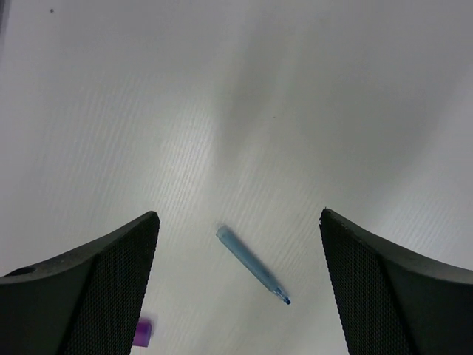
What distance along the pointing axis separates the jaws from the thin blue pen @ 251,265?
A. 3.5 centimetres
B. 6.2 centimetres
A
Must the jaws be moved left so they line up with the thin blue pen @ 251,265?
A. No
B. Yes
A
